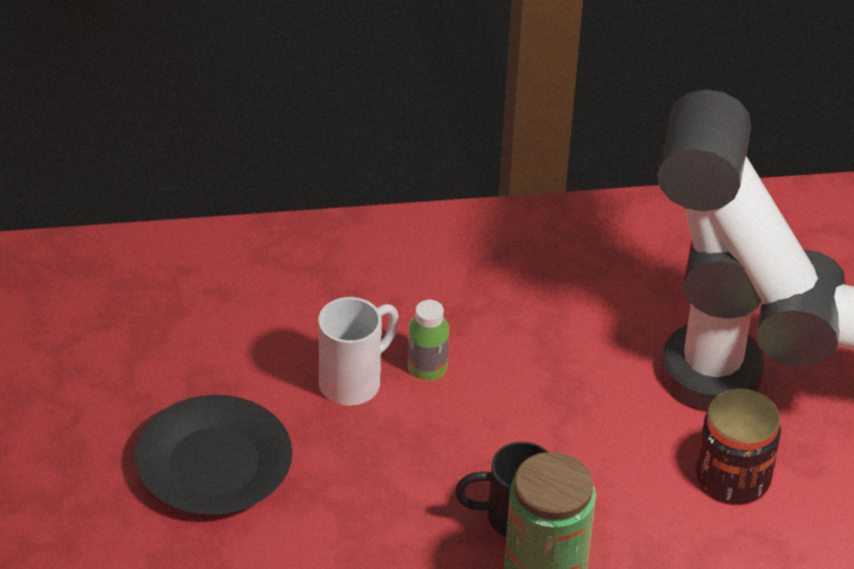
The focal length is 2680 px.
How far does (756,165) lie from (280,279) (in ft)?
5.517

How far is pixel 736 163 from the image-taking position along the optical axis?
2.747 meters

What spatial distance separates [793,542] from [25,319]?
2.963ft

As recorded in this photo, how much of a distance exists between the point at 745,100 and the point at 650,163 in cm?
24.3

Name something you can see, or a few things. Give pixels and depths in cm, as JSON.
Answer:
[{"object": "jar", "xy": [550, 514], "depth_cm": 269.9}]

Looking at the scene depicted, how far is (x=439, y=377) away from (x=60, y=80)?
1881 millimetres

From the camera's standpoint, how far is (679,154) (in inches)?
107.96

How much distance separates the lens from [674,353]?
3009 mm

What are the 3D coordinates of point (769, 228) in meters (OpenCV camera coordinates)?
(0.358, -0.058, 2.808)

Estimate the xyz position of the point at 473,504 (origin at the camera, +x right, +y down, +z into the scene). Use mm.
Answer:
(50, 235, 2860)

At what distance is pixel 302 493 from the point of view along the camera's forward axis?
2897 millimetres

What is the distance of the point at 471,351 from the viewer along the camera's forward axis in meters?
3.049

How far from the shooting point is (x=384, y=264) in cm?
314.2

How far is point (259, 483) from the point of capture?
9.488 feet

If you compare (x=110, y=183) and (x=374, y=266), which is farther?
(x=110, y=183)

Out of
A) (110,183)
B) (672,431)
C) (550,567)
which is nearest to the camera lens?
(550,567)

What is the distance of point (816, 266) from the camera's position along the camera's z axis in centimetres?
286.8

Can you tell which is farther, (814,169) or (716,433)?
(814,169)
